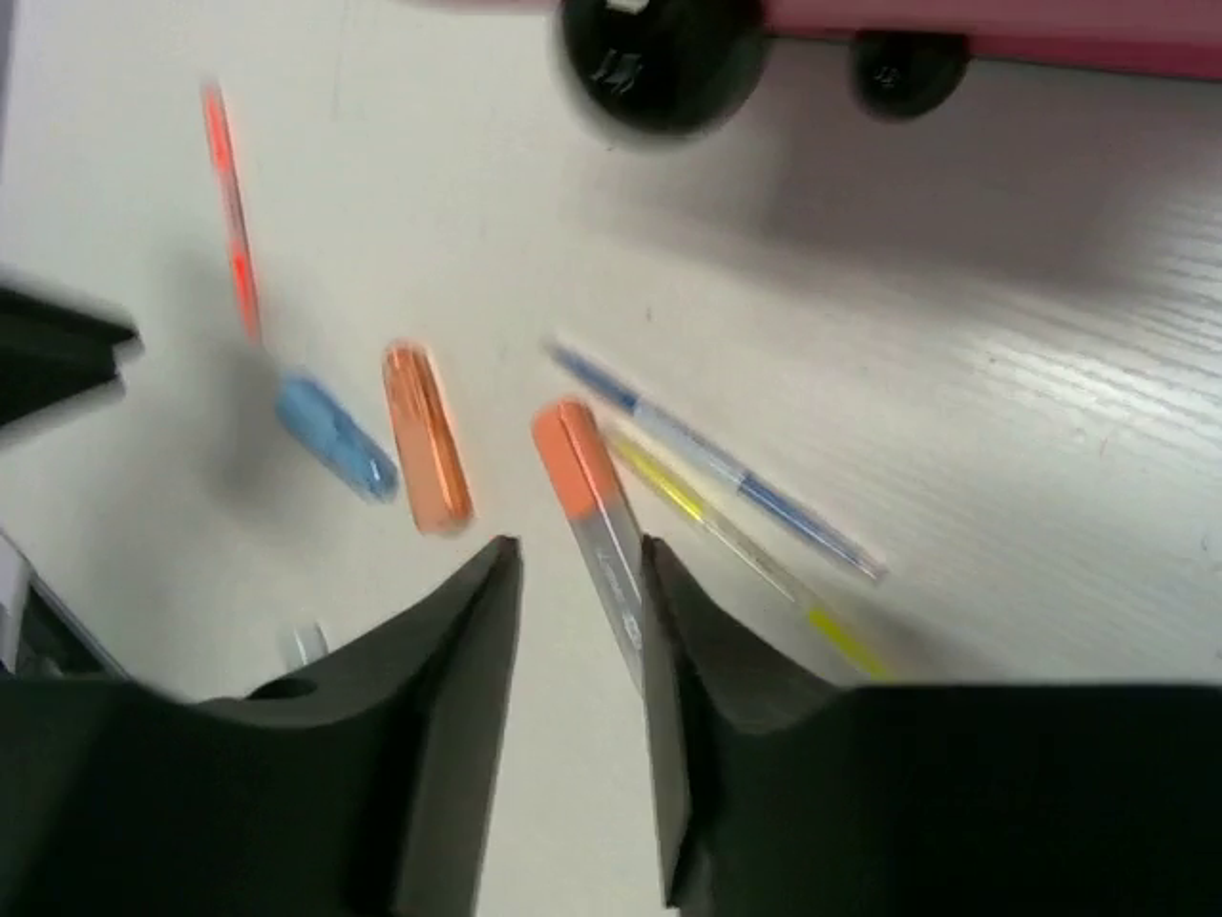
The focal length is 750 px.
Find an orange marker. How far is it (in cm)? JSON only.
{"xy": [579, 467], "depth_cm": 27.9}
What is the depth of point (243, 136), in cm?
40.0
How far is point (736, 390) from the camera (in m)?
0.262
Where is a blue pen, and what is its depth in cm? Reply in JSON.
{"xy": [652, 419], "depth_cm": 27.7}
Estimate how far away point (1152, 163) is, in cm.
19.7
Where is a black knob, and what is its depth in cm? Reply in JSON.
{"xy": [905, 71], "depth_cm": 19.0}
